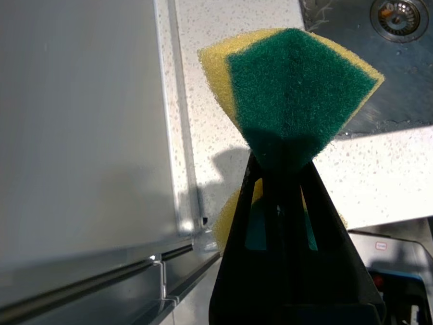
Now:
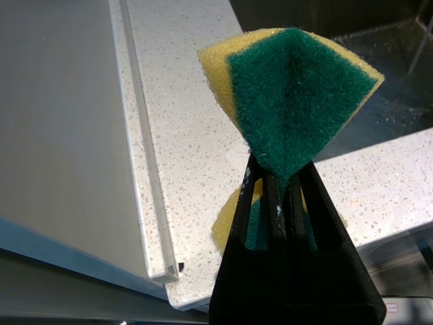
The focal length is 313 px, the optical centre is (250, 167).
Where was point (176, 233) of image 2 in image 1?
[203, 190]
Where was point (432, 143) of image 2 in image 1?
out of view
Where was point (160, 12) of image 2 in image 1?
out of view
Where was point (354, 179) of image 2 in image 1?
[375, 163]
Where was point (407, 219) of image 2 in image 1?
[416, 209]
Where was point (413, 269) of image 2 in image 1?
hidden
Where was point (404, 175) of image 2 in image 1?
[425, 167]
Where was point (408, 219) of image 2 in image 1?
[417, 210]
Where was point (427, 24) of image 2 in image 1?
out of view
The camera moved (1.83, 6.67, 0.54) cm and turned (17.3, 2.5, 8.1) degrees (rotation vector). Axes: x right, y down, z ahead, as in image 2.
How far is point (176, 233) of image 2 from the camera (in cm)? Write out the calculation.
Same point in image 1: (203, 190)
Lens distortion: small
With the camera's turn undone = (203, 190) rotated by (-17.3, -2.5, -8.1) degrees = (196, 299)
Parallax in y = 299 - 233 = 66 px
Pixels from centre = 299 - 167 = 132 px
Depth = (focal length * move down - pixels from centre * move ahead) / parallax = (313 * 6.67 - 132 * 0.54) / 66 = (2087.71 - 71.28) / 66 = 2016.43 / 66 = 30.6 cm
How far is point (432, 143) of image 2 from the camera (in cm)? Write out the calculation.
Same point in image 1: out of view, so can't triangulate
Depth: about 34.6 cm
